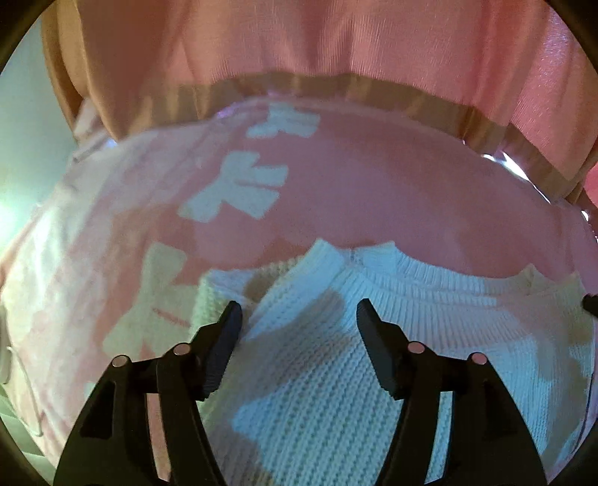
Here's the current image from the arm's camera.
Would you say the small white knitted sweater at (336, 373) is behind the point at (477, 177), depth-wise, from the camera's view? Answer yes or no.
No.
How far is the point at (385, 169) from the point at (370, 374)?
The point at (385, 169) and the point at (370, 374) sit about 219 mm from each other.
Any tan hem in view? Answer yes or no.
Yes.
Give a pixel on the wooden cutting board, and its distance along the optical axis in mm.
I can't spot any wooden cutting board.
